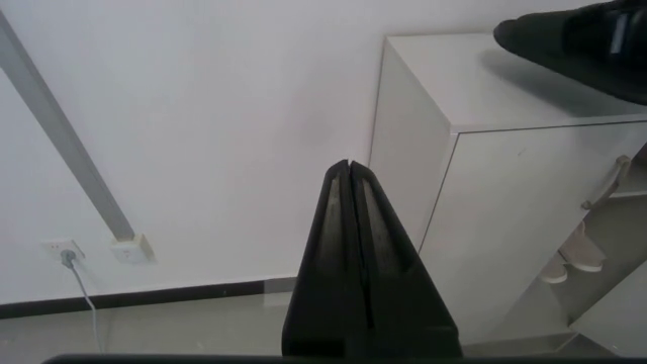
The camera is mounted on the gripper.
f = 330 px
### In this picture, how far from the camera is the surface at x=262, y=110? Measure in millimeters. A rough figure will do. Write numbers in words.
Five hundred seventy-five millimetres

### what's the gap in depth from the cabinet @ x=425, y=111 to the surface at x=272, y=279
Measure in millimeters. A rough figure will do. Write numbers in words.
Five hundred thirty-seven millimetres

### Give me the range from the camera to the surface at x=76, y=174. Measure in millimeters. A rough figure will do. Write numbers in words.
Five hundred ninety-three millimetres

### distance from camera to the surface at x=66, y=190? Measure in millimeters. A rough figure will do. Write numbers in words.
Six hundred forty-three millimetres

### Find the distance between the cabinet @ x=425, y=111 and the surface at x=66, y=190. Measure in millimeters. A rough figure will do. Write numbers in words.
Six hundred seventy-five millimetres

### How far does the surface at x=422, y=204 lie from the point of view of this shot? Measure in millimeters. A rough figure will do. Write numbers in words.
Four hundred three millimetres

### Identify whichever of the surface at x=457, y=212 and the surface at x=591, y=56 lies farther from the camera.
The surface at x=457, y=212

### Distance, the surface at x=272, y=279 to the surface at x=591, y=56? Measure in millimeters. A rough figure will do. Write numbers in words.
Eight hundred nineteen millimetres

